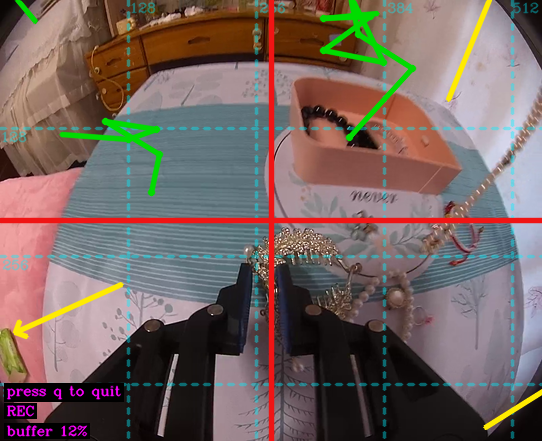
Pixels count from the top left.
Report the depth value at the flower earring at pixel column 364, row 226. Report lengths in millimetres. 162 mm
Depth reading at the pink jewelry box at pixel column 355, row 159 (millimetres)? 152 mm
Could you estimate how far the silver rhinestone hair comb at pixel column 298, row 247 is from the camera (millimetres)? 143 mm
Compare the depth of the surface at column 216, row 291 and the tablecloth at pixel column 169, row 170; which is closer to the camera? the surface at column 216, row 291
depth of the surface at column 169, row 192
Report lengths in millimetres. 174 mm
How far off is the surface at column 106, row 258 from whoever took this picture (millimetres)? 140 mm
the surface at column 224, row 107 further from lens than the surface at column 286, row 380 yep
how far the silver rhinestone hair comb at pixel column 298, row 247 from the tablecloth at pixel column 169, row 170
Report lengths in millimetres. 142 mm
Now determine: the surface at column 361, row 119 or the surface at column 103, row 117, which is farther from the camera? the surface at column 103, row 117
